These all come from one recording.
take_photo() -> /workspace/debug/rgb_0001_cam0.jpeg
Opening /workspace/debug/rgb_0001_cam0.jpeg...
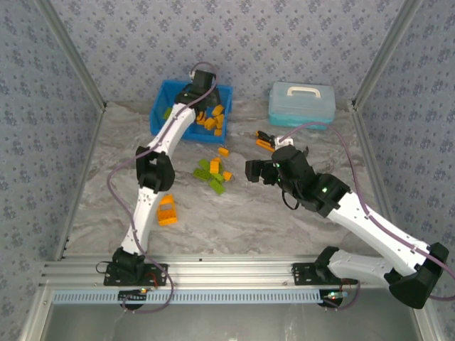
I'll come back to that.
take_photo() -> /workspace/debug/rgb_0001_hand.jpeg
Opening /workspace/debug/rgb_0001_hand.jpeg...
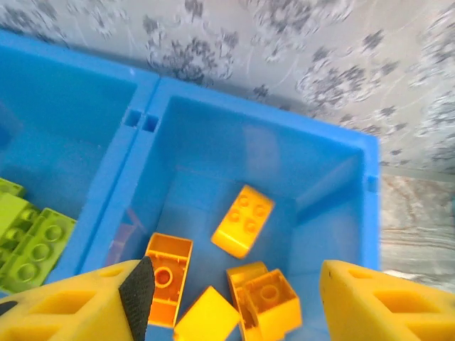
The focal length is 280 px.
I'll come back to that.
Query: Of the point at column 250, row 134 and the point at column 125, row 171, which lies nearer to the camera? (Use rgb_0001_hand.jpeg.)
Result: point at column 125, row 171
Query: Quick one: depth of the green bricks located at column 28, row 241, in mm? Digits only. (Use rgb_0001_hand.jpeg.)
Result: 217
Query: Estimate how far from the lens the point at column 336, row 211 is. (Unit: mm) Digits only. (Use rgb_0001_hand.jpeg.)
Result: 198
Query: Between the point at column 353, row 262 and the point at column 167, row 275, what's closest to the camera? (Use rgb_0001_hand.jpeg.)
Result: point at column 353, row 262
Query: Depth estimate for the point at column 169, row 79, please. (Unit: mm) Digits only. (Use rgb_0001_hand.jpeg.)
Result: 180
